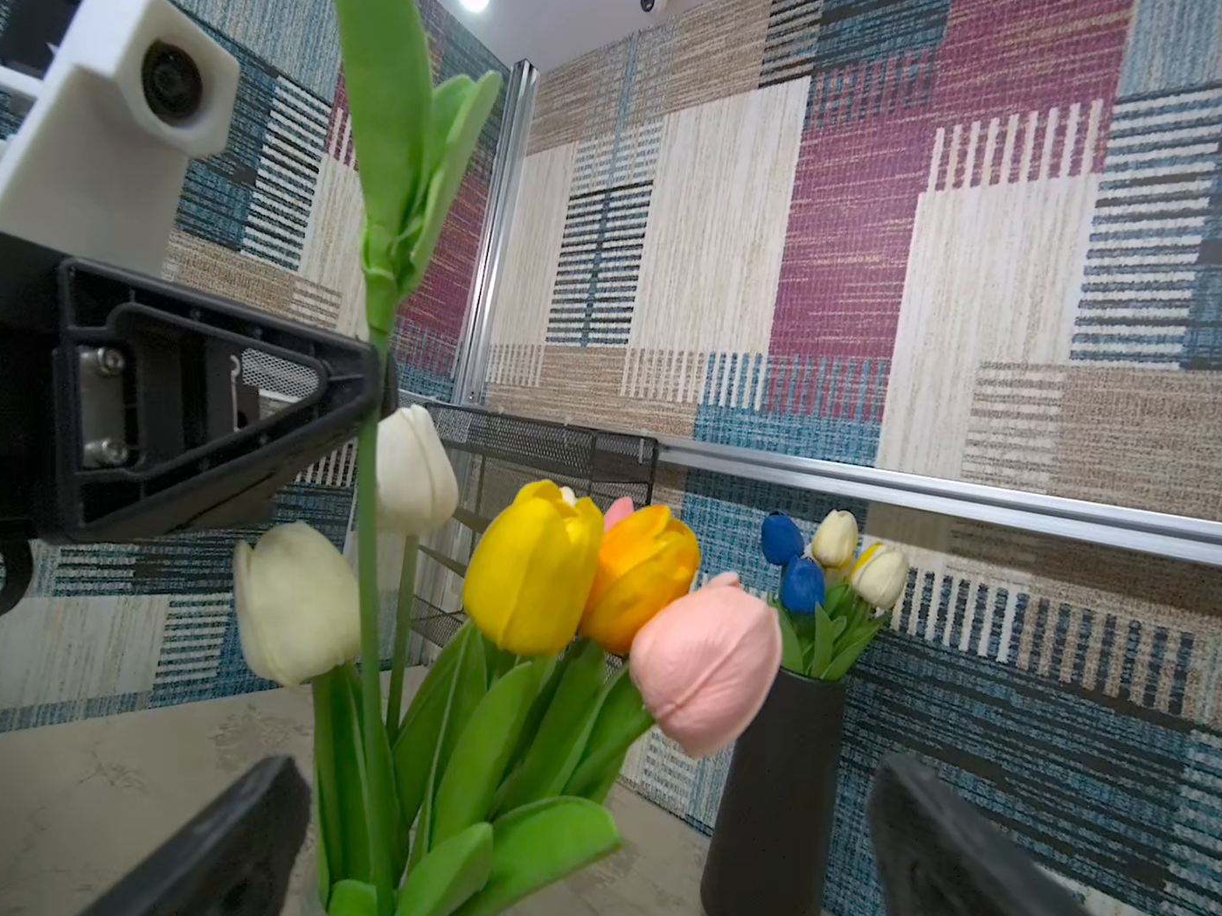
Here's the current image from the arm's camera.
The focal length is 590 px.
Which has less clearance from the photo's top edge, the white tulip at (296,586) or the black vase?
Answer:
the white tulip
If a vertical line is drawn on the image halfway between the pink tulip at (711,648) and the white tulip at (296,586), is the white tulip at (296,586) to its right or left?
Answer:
left
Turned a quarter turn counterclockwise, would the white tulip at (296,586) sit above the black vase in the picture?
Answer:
no
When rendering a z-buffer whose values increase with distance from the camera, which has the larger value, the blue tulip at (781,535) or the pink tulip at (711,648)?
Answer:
the blue tulip
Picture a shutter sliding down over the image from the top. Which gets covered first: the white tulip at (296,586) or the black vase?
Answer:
the white tulip
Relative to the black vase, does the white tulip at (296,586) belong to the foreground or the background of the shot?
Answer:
the foreground
